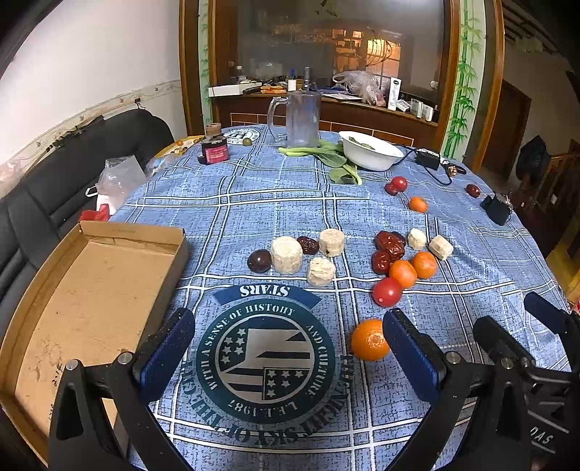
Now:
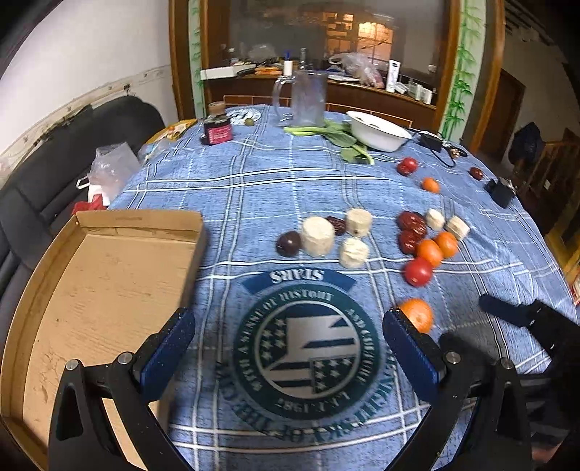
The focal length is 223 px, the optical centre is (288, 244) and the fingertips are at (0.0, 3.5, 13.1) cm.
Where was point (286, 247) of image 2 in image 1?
[256, 264]
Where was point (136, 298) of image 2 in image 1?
[124, 300]
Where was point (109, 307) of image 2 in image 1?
[102, 306]
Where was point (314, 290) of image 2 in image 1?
[278, 305]
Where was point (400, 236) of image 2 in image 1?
[374, 256]
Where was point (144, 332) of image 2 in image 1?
[129, 330]
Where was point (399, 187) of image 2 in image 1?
[380, 207]
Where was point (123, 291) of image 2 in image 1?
[114, 293]
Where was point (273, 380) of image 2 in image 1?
[228, 382]
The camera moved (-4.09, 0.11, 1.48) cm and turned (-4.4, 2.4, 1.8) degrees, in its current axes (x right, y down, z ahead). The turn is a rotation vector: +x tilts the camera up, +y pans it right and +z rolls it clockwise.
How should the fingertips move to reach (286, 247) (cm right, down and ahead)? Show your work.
Match in image 1: (256, 264)
Lens distortion: small
Corrected for the turn = (256, 264) rotated by (4.4, -2.4, -1.8) degrees = (247, 248)
Shift in x = 247 - 286 = -39 px
Pixels from centre = 247 - 288 = -41 px
Depth = (focal length * move right - pixels from centre * move ahead) / shift = (223 * (-4.09) - (-41) * 1.48) / (-39) = (-912.07 - (-60.68)) / (-39) = -851.39 / (-39) = 21.8 cm
Right of the camera = (x - centre x) * depth / focal length = (286 - 288) * 21.8 / 223 = -0.2 cm
Down from the camera = (y - centre y) * depth / focal length = (247 - 244) * 21.8 / 223 = 0.3 cm
From the fingertips = (right, down, depth) - fingertips = (-0.2, 0.3, 21.8) - (0.0, 3.5, 13.1) = (-0.2, -3.2, 8.7) cm
Would closing now pinch that exact spot? no
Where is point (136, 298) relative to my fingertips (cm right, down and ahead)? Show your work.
Match in image 1: (124, 300)
Lens distortion: too large to triangulate
Depth by eye: about 16.9 cm
Right of the camera: about -14.3 cm
Down from the camera: about 5.1 cm
From the fingertips = (right, down, depth) - fingertips = (-14.3, 5.1, 16.9) - (0.0, 3.5, 13.1) = (-14.3, 1.6, 3.8) cm
Would closing now pinch that exact spot? no
